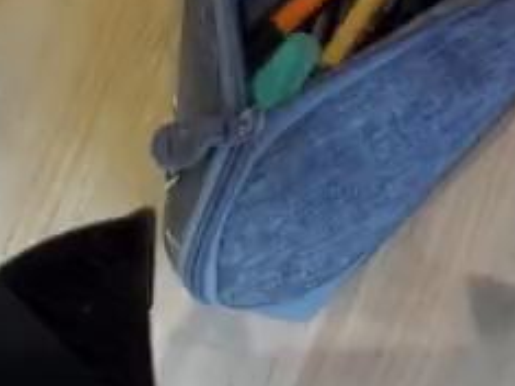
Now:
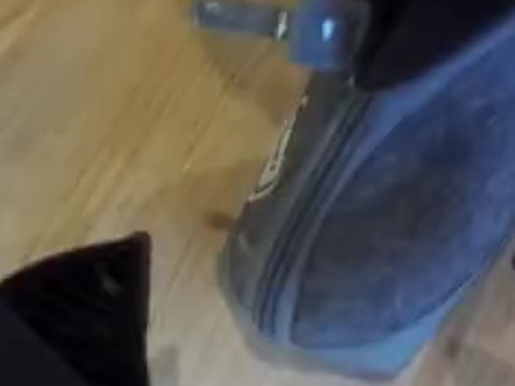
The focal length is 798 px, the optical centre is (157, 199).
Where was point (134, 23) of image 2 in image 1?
[73, 2]
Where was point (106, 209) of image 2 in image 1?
[70, 186]
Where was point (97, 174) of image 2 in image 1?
[58, 154]
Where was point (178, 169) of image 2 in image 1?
[124, 143]
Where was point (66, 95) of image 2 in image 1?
[23, 81]
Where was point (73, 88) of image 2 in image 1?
[28, 74]
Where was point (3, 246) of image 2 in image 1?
out of view
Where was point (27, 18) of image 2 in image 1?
out of view
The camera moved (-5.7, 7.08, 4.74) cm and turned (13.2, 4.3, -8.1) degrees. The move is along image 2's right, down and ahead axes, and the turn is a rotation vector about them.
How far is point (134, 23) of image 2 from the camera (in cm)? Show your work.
In image 1: (73, 2)
Lens distortion: small
With the camera's turn undone = (73, 2) rotated by (-13.2, -4.3, 8.1) degrees = (31, 174)
Parallax in y = 174 - 23 = 151 px
Pixels from centre = 174 - 199 = -25 px
Depth = (focal length * move down - pixels from centre * move ahead) / parallax = (798 * 7.08 - (-25) * 4.74) / 151 = (5649.84 - (-118.5)) / 151 = 5768.34 / 151 = 38.2 cm
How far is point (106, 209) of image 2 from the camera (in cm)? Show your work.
In image 1: (70, 186)
Lens distortion: small
With the camera's turn undone = (70, 186) rotated by (-13.2, -4.3, 8.1) degrees = (-4, 356)
Parallax in y = 356 - 209 = 147 px
Pixels from centre = 356 - 199 = 157 px
Depth = (focal length * move down - pixels from centre * move ahead) / parallax = (798 * 7.08 - 157 * 4.74) / 147 = (5649.84 - 744.18) / 147 = 4905.66 / 147 = 33.4 cm
